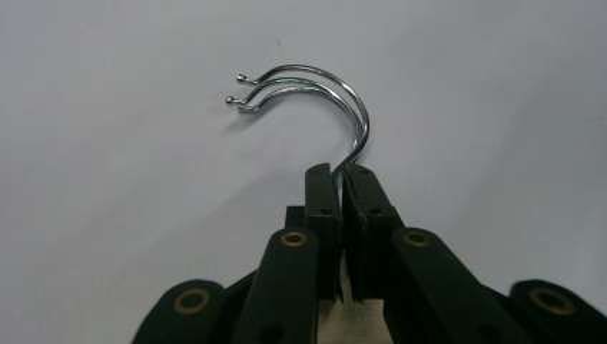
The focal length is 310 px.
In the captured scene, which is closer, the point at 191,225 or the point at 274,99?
the point at 191,225

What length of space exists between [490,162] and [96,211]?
0.155 meters

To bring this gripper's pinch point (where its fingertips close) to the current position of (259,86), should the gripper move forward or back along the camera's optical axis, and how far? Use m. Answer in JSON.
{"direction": "forward", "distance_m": 0.023}

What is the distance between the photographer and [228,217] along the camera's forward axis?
0.356 feet

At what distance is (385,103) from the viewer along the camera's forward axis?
0.143 m

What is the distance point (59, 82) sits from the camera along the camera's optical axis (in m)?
0.124

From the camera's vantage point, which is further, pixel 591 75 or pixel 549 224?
pixel 591 75

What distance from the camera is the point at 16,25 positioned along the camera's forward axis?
0.133m

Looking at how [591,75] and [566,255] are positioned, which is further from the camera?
[591,75]

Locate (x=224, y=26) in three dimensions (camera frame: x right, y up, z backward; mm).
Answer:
(-39, 71, -151)

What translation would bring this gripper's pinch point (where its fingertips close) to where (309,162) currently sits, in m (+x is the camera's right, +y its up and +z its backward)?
(-0.007, 0.011, -0.010)

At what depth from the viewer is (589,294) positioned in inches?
4.46

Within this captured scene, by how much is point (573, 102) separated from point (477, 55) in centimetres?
5.4

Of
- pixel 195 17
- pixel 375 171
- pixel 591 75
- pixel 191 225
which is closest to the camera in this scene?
pixel 191 225

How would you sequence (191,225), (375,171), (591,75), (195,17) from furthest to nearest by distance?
(591,75) > (195,17) > (375,171) > (191,225)

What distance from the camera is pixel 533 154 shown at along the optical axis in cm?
14.1

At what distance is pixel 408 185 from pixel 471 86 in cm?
7.2

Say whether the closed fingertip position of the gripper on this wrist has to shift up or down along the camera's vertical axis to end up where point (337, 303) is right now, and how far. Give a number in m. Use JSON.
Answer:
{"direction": "down", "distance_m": 0.031}

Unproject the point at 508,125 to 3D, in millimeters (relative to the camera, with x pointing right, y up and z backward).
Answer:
(98, 22, -147)

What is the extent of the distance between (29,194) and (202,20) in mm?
103

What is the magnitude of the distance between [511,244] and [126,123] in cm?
15.6

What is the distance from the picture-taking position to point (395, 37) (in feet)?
0.542

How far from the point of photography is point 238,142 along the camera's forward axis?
123 millimetres

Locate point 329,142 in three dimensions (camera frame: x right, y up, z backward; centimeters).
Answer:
(1.1, 1.2, -12.9)

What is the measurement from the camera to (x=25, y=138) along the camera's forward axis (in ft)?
0.364

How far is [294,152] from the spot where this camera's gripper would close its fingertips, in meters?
0.023
